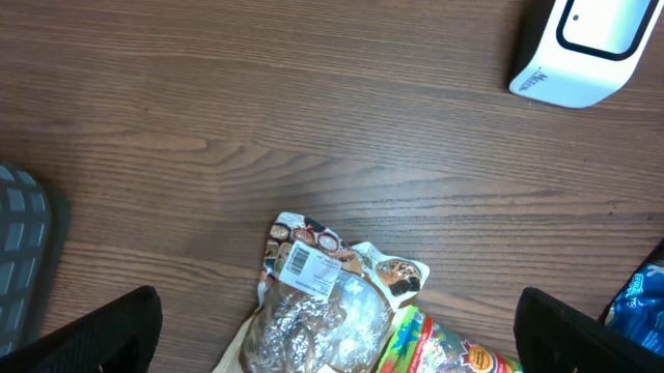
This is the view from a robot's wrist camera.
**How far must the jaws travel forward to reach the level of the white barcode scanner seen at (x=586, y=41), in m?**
0.254

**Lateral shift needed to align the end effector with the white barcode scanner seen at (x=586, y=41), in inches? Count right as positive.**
8.9

